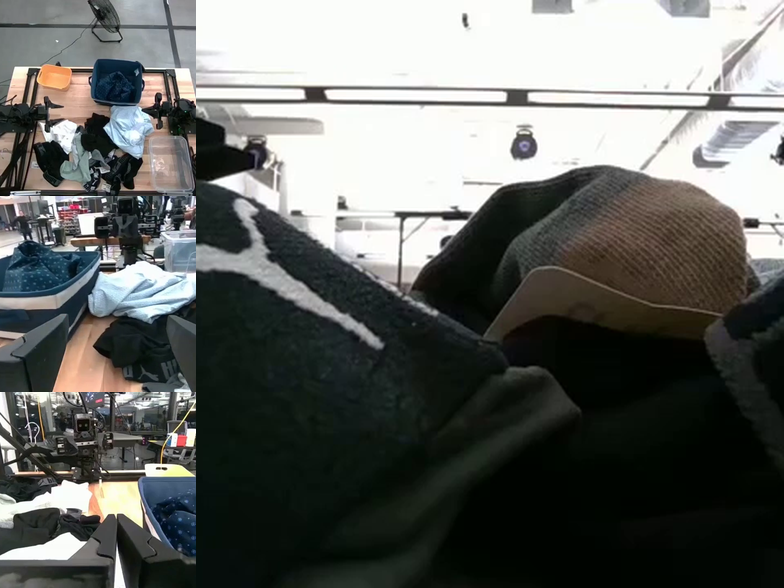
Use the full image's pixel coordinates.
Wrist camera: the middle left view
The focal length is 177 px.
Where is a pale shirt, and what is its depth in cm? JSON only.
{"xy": [145, 294], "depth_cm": 40.7}
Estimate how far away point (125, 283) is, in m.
0.425
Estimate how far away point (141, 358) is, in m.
0.282
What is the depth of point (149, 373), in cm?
27.4
